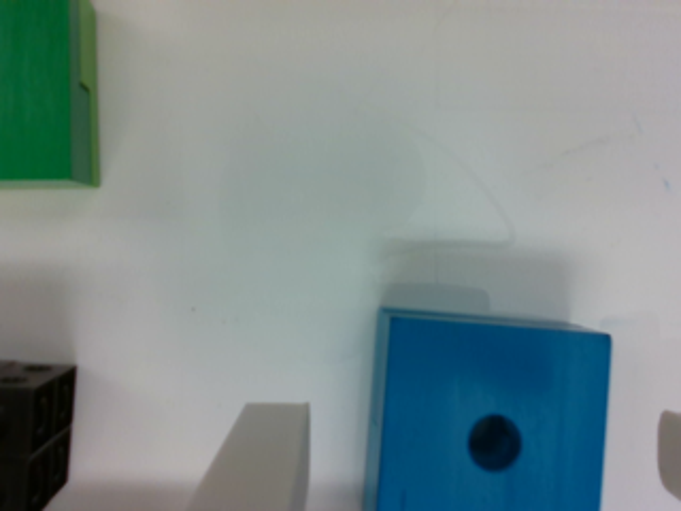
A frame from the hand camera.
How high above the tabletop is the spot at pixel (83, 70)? Approx. 1.6cm
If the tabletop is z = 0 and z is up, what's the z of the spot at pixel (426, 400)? Approx. 3.1cm
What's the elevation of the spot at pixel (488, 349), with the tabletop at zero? Approx. 3.1cm
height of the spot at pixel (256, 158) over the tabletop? Approx. 0.0cm
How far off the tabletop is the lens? Approx. 22.4cm
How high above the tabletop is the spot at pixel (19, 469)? Approx. 3.9cm
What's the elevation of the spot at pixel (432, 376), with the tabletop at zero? Approx. 3.1cm
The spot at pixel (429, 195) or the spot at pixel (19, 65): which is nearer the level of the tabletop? The spot at pixel (429, 195)
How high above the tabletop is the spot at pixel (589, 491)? Approx. 3.1cm
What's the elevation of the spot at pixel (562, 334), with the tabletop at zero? Approx. 3.0cm
